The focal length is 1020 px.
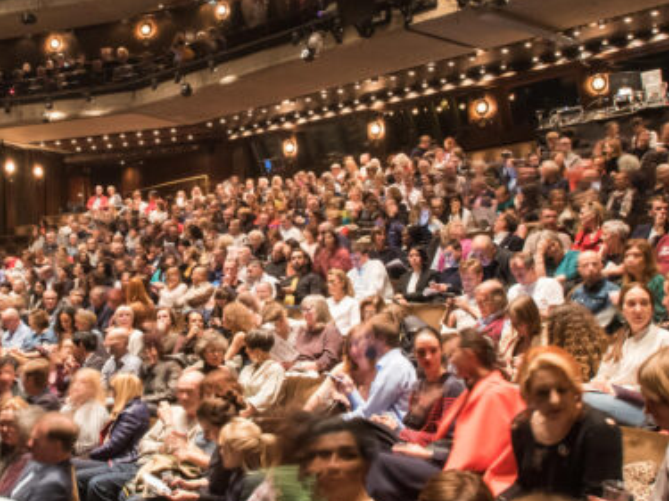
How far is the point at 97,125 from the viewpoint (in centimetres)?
2333

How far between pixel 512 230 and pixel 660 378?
6076 millimetres

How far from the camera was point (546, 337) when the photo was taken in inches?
205

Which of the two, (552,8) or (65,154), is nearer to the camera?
(552,8)

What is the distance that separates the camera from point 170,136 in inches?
987

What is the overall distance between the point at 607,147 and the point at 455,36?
7.27 meters

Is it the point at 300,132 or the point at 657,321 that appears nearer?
the point at 657,321

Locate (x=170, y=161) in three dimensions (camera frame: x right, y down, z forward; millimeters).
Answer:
(-4330, -2345, 26360)

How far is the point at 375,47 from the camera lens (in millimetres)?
17352

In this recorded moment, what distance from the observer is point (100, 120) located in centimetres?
2276

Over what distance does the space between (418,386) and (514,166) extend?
23.0 feet

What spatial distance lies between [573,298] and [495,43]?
38.4 ft

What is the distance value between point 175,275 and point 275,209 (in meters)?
2.53

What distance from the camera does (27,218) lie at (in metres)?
25.4

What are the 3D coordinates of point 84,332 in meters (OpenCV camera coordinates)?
(-2.16, 0.71, 8.62)

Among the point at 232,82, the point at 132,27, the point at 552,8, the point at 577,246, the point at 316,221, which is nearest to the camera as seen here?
the point at 577,246

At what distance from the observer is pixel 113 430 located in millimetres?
5600

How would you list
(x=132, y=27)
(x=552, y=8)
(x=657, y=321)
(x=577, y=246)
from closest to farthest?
(x=657, y=321) < (x=577, y=246) < (x=552, y=8) < (x=132, y=27)

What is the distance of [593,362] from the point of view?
5.00 metres

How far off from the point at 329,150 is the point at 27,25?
7743 mm

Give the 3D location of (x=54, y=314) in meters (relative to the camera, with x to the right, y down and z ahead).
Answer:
(-3.15, 0.73, 11.14)

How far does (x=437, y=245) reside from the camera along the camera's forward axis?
393 inches

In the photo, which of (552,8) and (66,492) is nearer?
(66,492)
